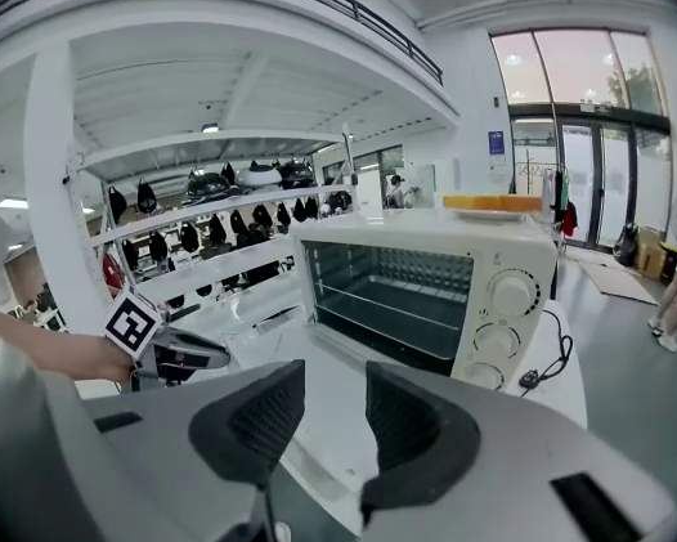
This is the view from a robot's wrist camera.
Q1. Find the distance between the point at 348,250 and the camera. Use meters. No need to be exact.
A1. 0.50

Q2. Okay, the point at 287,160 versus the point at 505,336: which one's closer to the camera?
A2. point at 505,336

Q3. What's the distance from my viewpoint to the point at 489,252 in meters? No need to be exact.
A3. 0.16

